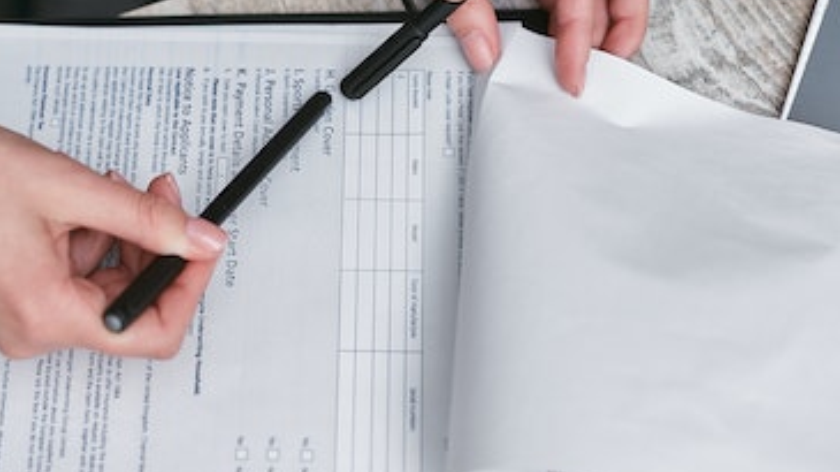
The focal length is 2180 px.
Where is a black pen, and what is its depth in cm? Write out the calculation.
Location: (215, 215)
Opposite edges: (109, 328), (327, 93)
Span in pixels = √((327 - 109)² + (328 - 93)²) = 321 px
Physical span ≈ 11.8 cm
Depth = focal length · physical span / span in pixels = 2180 · 11.8 / 321 = 80.1 cm
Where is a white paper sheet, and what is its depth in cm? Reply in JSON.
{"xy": [132, 431], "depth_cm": 80.3}
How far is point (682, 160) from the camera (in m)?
0.812
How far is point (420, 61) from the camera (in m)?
0.864
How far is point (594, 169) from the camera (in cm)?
81.1
